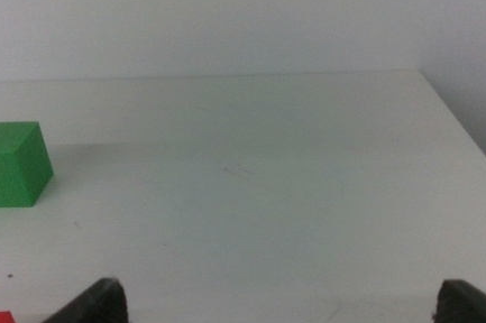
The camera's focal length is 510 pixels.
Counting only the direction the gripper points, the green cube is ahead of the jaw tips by 26.5 cm.
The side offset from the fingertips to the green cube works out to 20.0 cm to the left.
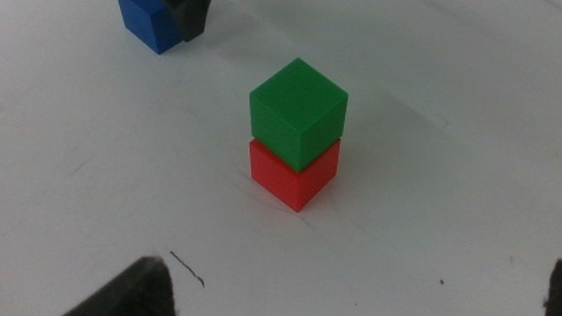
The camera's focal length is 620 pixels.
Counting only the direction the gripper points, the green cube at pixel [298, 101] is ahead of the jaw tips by 30.7 cm.
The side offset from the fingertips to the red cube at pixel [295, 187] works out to 3.5 cm to the left.
